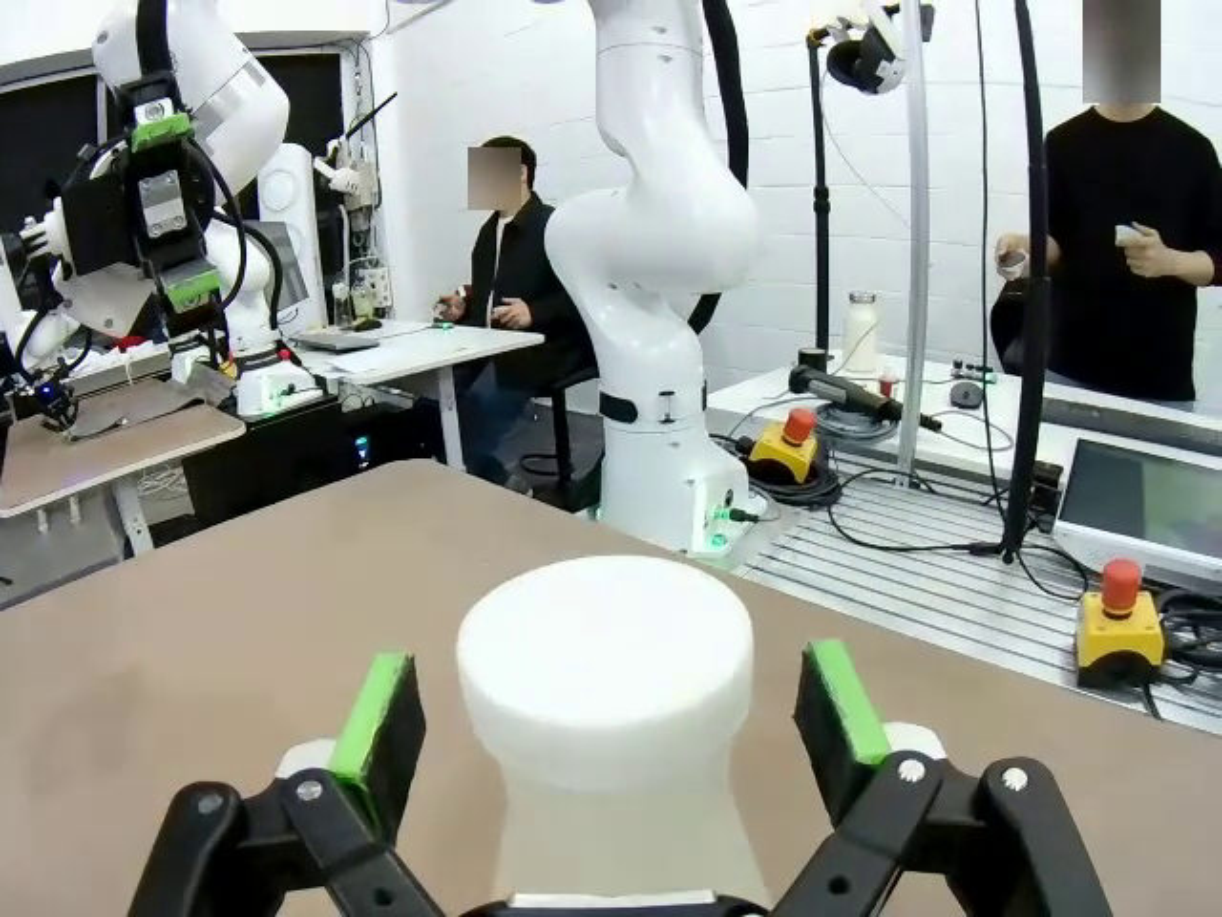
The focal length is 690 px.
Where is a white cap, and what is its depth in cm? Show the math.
Position in the image: (604, 667)
Edge pixels: (462, 687), (751, 658)
Size in the image = √((751 − 462)² + (687 − 658)²) = 290 px
True size ≈ 4.8 cm
Depth = focal length × true size / size in the image = 690 × 4.8 / 290 = 11.4 cm
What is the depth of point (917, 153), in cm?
74.0
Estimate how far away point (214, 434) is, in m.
1.38
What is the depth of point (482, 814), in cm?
27.5
